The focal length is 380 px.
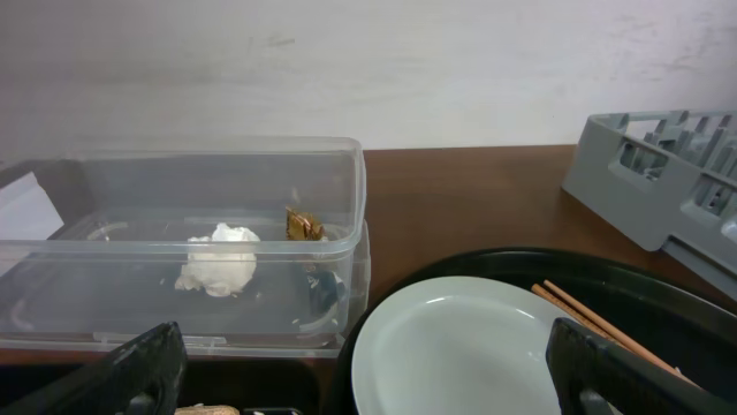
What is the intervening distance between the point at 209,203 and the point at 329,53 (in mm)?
281

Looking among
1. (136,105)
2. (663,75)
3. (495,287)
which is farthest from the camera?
(663,75)

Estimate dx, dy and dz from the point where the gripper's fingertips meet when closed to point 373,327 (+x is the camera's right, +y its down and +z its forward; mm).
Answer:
(4, 58, 192)

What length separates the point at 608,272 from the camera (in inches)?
13.98

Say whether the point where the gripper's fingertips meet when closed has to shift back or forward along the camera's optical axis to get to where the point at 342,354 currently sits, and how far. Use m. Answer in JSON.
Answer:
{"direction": "forward", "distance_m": 0.174}

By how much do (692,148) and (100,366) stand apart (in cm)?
69.5

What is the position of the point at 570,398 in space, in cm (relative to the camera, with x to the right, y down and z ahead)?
(4.7, 4.4, 8.6)

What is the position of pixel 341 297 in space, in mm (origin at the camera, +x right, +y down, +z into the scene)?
(-21, 66, 277)

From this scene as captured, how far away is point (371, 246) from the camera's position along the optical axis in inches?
16.20

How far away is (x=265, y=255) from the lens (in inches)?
9.25

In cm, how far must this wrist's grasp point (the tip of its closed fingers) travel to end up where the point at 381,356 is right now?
19.3

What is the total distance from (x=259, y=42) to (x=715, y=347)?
0.602 metres

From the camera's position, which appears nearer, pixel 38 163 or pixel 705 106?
pixel 38 163

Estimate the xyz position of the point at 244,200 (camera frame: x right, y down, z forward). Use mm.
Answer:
(-141, -10, 424)

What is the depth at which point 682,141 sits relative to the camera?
20.74 inches

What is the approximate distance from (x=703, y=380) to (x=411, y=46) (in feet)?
1.636

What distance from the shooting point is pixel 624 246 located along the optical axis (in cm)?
41.8

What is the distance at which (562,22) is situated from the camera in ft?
1.851

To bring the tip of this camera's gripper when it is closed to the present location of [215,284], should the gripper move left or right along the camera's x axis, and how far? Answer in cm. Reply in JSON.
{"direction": "left", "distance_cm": 10.4}

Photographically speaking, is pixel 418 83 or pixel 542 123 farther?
pixel 542 123

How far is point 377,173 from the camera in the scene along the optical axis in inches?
22.06

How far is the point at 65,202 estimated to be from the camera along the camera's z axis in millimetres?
382

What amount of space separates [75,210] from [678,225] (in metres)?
0.627

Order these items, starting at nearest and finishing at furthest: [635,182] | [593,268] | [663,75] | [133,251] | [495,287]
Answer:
[133,251]
[495,287]
[593,268]
[635,182]
[663,75]

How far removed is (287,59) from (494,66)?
319mm

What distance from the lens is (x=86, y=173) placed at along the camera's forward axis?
1.315 feet

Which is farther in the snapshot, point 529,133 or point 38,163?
point 529,133
